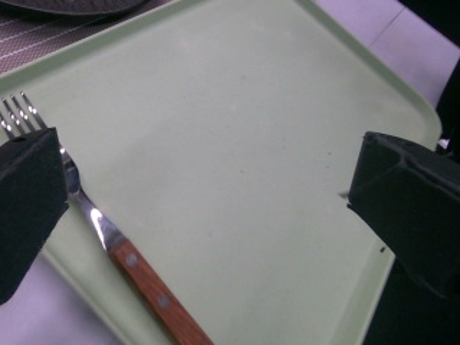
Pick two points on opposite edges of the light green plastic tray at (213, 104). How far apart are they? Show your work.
Physical span ≈ 27.3 cm
Edges: (79, 43), (392, 262)
Span in pixels = √((392 − 79)² + (262 − 43)²) = 382 px
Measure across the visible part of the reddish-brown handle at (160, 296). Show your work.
Physical span ≈ 1.3 cm
Edges: (148, 306), (168, 290)
Span in pixels = √((168 − 148)² + (306 − 290)²) = 26 px
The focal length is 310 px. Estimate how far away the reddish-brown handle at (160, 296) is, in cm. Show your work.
Depth = focal length × physical span / span in pixels = 310 × 1.3 / 26 = 15.5 cm
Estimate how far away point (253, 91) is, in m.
0.270
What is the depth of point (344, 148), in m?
0.277
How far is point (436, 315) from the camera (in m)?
0.215
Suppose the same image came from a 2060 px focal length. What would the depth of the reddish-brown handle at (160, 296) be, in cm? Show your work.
Depth = focal length × physical span / span in pixels = 2060 × 1.3 / 26 = 103.0 cm
